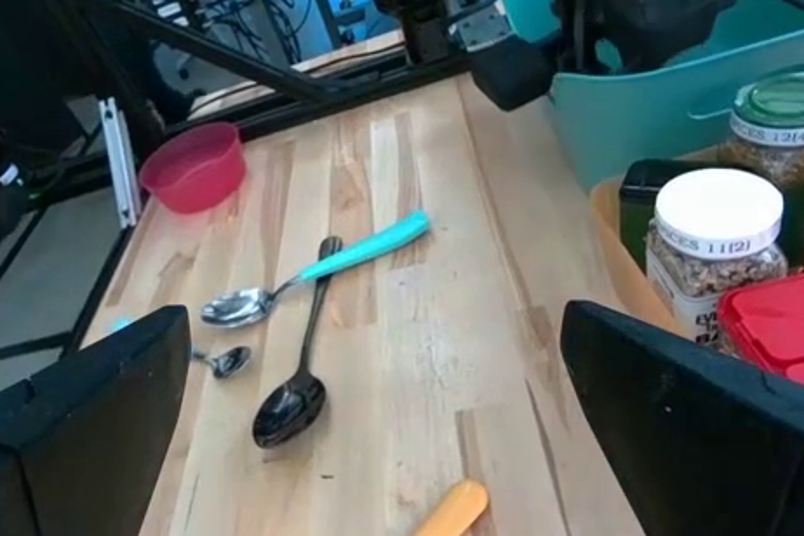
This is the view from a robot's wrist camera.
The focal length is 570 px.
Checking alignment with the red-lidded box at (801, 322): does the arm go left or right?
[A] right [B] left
A

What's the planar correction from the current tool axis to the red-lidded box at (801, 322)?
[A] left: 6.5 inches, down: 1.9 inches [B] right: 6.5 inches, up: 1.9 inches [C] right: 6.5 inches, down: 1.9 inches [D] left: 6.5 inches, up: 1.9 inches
C

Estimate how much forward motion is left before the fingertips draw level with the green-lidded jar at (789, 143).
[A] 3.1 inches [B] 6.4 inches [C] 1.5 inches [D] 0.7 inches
B

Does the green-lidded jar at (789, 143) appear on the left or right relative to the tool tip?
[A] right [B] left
A

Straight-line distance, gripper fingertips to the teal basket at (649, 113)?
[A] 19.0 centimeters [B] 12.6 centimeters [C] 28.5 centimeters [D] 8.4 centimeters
C

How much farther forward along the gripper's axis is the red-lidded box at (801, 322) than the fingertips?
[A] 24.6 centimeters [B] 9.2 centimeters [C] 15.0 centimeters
B

